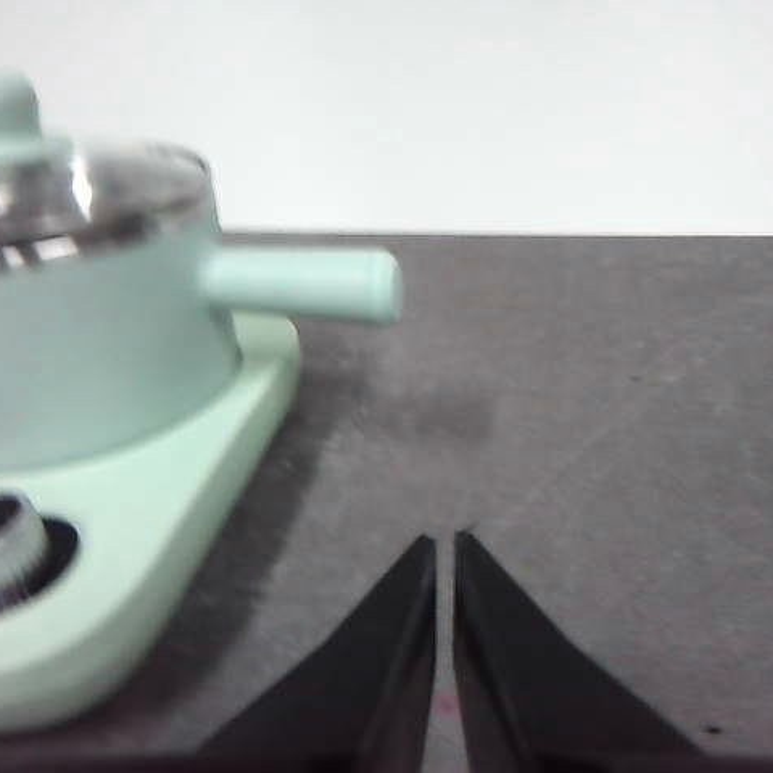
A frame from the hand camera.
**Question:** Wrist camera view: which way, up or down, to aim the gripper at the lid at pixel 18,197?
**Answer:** up

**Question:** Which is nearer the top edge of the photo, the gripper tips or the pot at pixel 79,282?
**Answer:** the pot at pixel 79,282

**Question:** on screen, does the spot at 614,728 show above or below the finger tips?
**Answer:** below

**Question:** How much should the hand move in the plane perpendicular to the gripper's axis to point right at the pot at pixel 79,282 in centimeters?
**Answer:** left 13.1 and up 1.1

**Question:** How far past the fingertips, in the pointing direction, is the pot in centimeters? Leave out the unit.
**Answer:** 15.5

